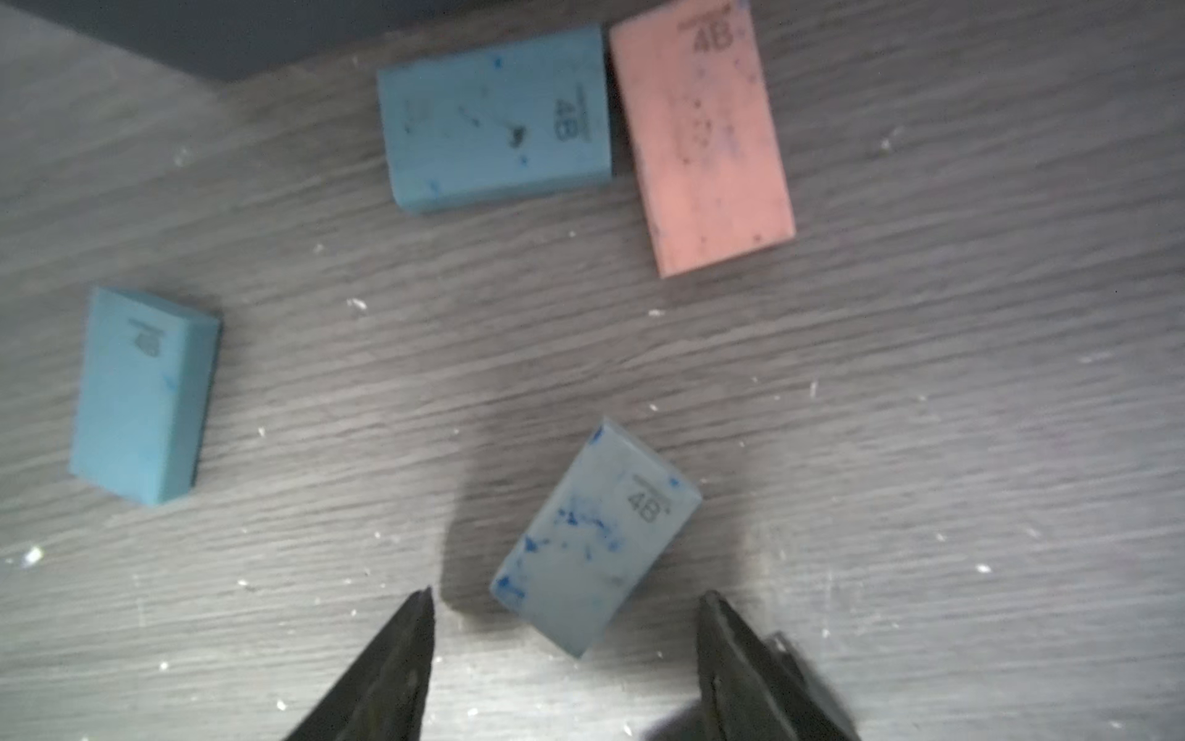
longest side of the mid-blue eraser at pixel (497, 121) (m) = 0.043
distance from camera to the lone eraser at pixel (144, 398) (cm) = 9.3
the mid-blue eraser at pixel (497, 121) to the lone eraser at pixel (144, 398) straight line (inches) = 3.8
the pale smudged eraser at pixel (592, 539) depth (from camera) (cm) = 8.7
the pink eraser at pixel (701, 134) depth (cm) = 7.5
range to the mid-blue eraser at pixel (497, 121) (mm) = 78
